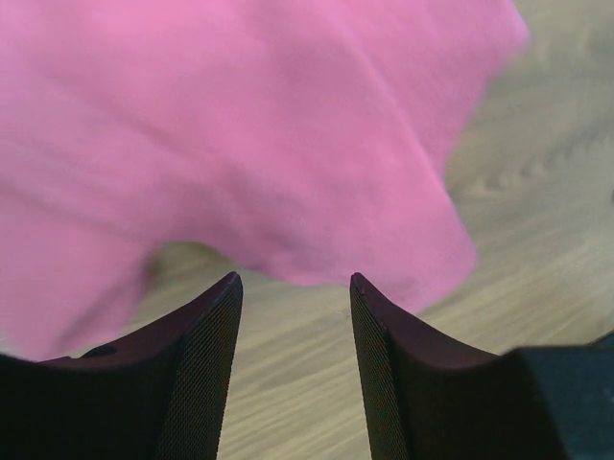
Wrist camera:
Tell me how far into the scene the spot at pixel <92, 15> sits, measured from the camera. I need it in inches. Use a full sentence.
The distance between the lens and the spot at pixel <92, 15> is 5.5 in.
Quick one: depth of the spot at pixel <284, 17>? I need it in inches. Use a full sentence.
Along the camera's viewing axis, the spot at pixel <284, 17> is 6.4 in out.
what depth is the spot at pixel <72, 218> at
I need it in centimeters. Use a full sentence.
From where the picture was taken, the spot at pixel <72, 218> is about 15.7 cm away.
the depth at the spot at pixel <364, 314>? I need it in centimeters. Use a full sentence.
Looking through the camera, the spot at pixel <364, 314> is about 10.9 cm away.
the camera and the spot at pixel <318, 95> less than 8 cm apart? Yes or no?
no
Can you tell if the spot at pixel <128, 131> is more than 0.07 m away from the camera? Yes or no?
yes
